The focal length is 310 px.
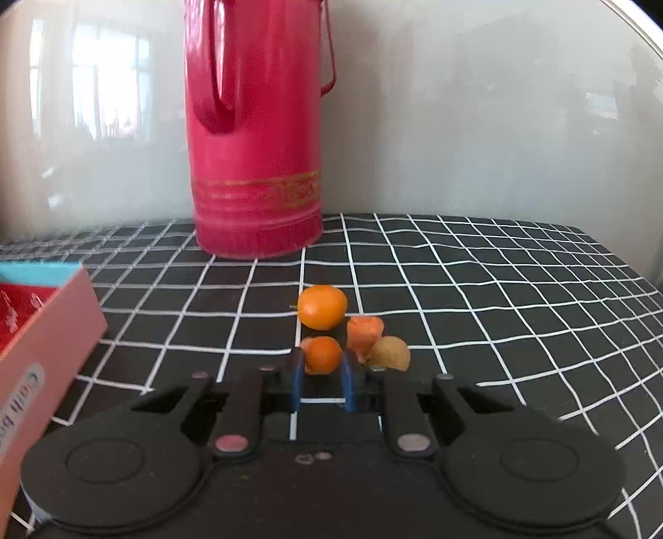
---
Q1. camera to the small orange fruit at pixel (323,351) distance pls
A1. 14.3 centimetres.

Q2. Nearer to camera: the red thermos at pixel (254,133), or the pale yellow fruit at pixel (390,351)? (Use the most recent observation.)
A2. The pale yellow fruit.

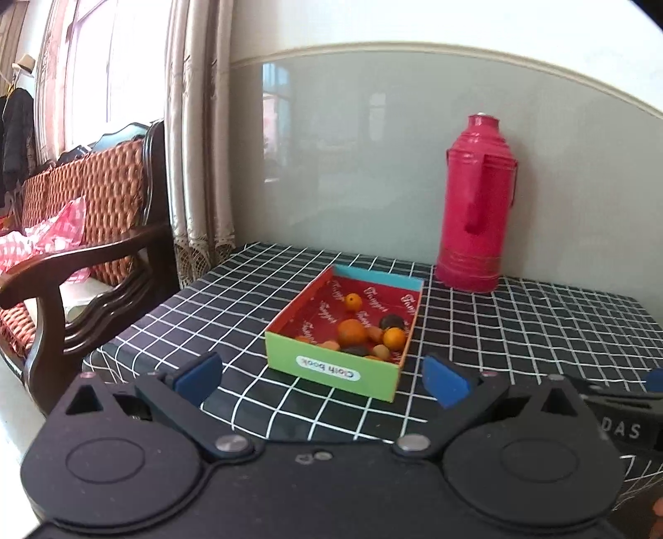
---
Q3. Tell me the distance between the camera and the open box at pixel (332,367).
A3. 33.5 centimetres.

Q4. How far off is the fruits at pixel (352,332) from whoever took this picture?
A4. 40.8 centimetres.

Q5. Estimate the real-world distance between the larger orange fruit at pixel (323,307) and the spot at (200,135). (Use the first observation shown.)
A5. 19.2 centimetres.

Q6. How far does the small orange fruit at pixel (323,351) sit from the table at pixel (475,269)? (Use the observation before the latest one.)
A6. 21.2 centimetres.

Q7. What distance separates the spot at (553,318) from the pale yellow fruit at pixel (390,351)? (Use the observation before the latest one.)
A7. 17.4 centimetres.

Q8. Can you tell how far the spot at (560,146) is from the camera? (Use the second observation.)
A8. 51.7 centimetres.

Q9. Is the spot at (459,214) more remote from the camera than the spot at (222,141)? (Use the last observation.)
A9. Nope.

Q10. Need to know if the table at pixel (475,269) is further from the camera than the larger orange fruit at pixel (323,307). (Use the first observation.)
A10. Yep.

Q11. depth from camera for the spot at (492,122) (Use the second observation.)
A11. 48.1 centimetres.

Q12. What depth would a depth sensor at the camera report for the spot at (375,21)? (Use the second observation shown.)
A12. 55.7 centimetres.

